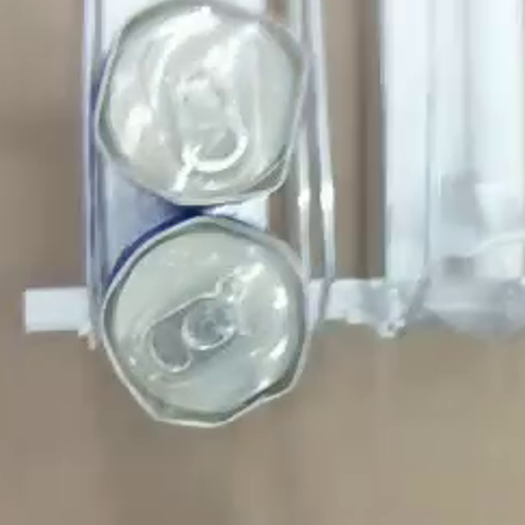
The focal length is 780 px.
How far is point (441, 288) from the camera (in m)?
0.330
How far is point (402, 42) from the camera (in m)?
0.308
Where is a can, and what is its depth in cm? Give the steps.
Location: (204, 314)
Edges: (112, 365), (302, 270)
Size in pixels = √((302 − 112)² + (365 − 270)²) = 212 px
Actual size ≈ 5.2 cm
Depth = focal length × actual size / size in pixels = 780 × 5.2 / 212 = 19.1 cm
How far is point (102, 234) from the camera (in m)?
0.309
